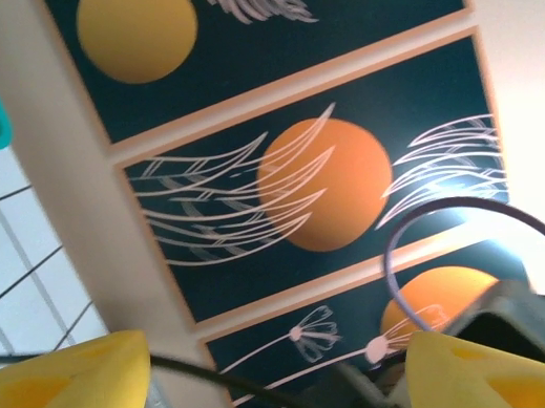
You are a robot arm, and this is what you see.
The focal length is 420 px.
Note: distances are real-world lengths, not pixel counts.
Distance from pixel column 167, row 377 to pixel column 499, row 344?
~76.8 centimetres
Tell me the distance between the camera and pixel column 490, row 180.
~72.5 centimetres
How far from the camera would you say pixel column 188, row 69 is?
~65.4 centimetres
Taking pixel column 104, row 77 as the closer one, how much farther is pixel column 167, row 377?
~13.0 centimetres
